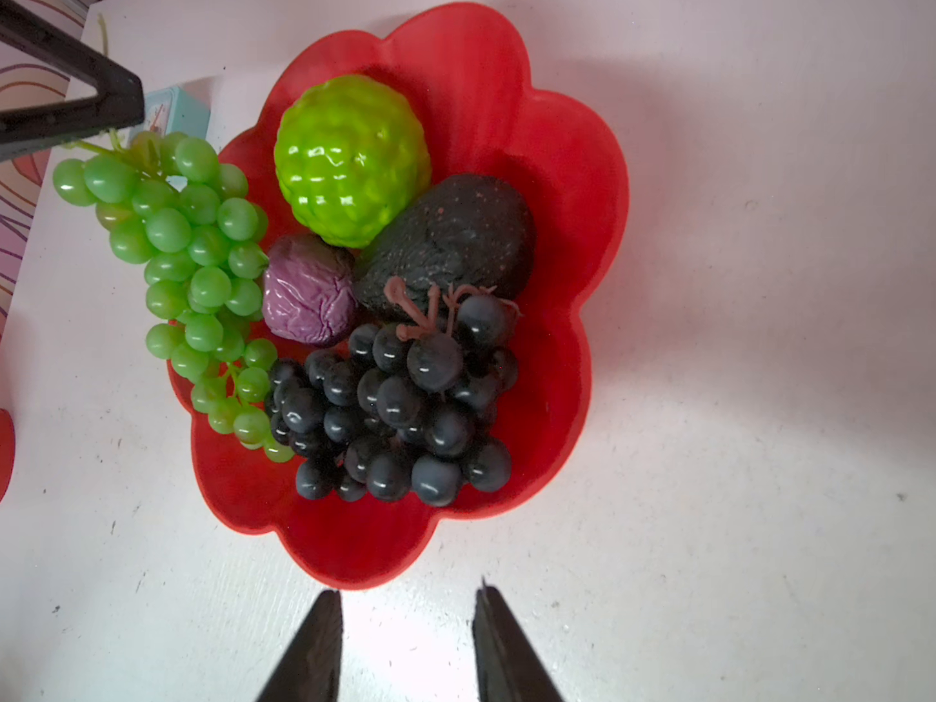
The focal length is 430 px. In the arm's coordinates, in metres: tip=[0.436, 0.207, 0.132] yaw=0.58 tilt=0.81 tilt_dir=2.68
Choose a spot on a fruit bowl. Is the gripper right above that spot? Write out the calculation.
Fruit bowl: at (570, 151)
Where the gripper would land: (538, 536)
Error right in the image: about 0.029 m
Error up in the image: about 0.143 m
Image right, in the arm's axes = (cos(yaw), sin(yaw)) = (cos(0.58), sin(0.58)) = (0.836, 0.548)
Image up, in the arm's axes = (-sin(yaw), cos(yaw)) = (-0.548, 0.836)
Move = error right * image right + error up * image up = 0.029 * (0.836, 0.548) + 0.143 * (-0.548, 0.836) = (-0.054, 0.135) m
Target = tip + move = (0.436, 0.207) + (-0.054, 0.135) = (0.382, 0.342) m
Length of the move = sqrt((-0.054)^2 + 0.135^2) = 0.145 m
Lined up (within 0.02 m)? 0.145 >= 0.02, so no
